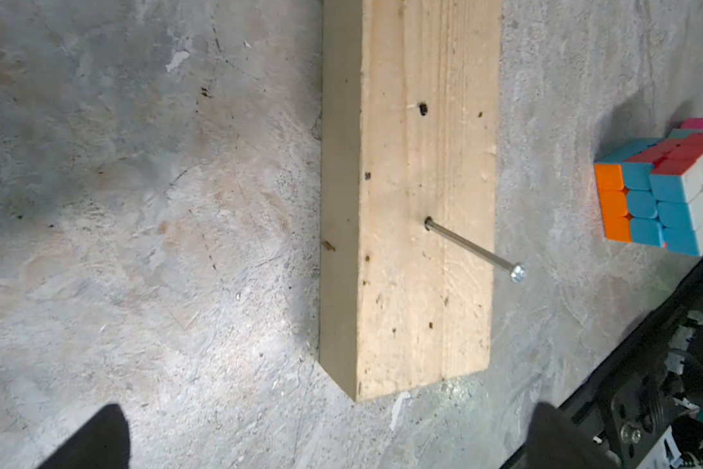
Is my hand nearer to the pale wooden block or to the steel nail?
The steel nail.

